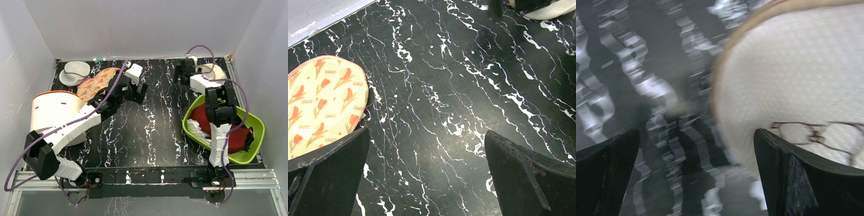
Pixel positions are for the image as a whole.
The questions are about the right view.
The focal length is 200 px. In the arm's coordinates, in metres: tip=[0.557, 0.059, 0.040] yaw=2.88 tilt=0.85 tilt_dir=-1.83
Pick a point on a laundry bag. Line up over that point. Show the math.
Laundry bag: at (821, 76)
Spot straight below the gripper: (696, 128)
Gap right in the image ≈ 0.100 m
Gap up in the image ≈ 0.043 m
Image right, in the arm's axes = (cos(yaw), sin(yaw)) = (cos(2.88), sin(2.88)) = (-0.966, 0.259)
Image up, in the arm's axes = (-sin(yaw), cos(yaw)) = (-0.259, -0.966)
Move = gap right * image right + gap up * image up = 0.100 * (-0.966, 0.259) + 0.043 * (-0.259, -0.966) = (-0.108, -0.016) m
Target = tip + move = (0.557, 0.059) + (-0.108, -0.016) = (0.449, 0.043) m
Length of the move = sqrt((-0.108)^2 + (-0.016)^2) = 0.109 m
Lined up to begin with (within 0.02 m)? 0.109 >= 0.02, so no
